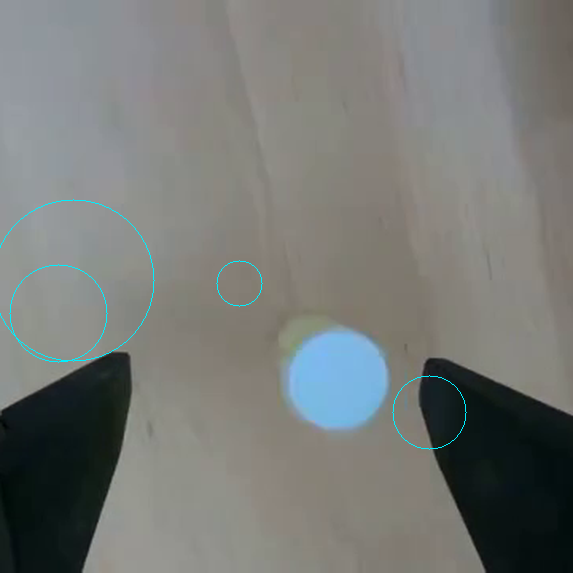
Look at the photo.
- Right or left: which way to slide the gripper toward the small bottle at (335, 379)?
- Right
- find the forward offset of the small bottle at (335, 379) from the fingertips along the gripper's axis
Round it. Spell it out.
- Two centimetres
